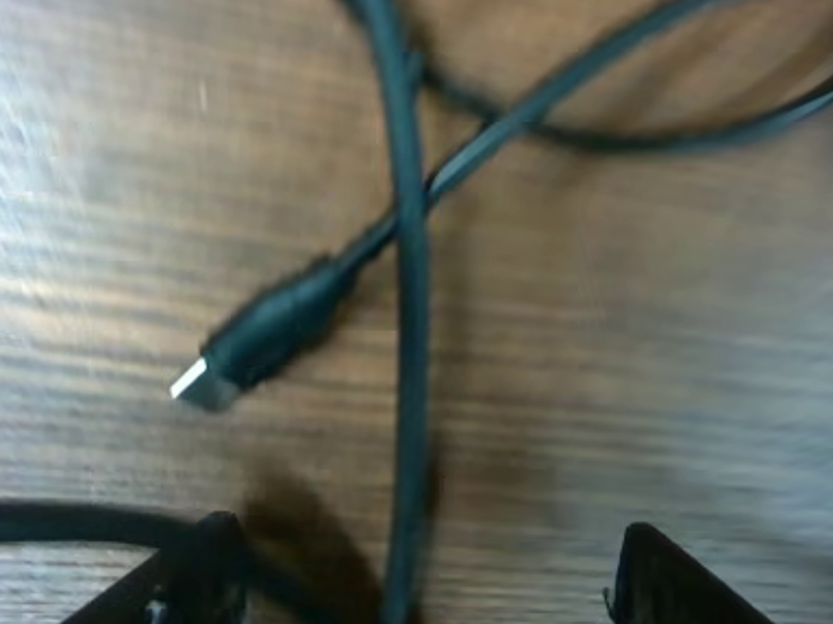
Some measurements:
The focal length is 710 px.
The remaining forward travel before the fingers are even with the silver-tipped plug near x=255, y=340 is 0.016 m.
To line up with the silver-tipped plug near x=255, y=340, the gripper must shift left.
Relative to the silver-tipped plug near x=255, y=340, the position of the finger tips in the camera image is lower.
